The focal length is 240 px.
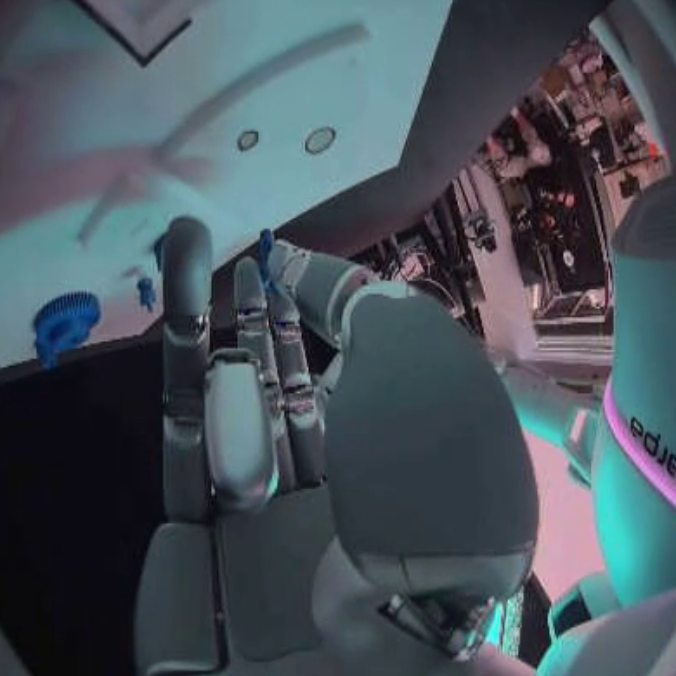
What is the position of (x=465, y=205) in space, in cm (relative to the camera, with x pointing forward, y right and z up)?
(224.0, 142.1, 120.0)

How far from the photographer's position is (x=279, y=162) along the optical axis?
141 millimetres

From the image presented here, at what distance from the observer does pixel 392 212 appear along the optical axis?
0.40 meters

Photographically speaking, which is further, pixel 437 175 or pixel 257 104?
pixel 437 175

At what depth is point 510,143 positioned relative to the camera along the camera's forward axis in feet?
4.77

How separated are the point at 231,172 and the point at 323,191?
0.11 meters

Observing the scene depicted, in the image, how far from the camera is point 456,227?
1.793ft

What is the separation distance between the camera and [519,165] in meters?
1.51

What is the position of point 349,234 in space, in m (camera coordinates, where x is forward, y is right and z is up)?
(0.419, 0.021, 0.154)

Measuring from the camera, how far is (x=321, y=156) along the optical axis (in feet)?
0.53

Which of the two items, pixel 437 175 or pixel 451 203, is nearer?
pixel 437 175

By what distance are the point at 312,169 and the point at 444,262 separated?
49.4 cm

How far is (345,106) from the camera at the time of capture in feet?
0.40

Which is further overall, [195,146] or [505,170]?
[505,170]

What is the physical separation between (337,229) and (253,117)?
10.77 inches

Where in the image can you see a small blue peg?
[264, 245]

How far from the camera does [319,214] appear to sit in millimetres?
273

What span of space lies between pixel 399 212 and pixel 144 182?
416mm
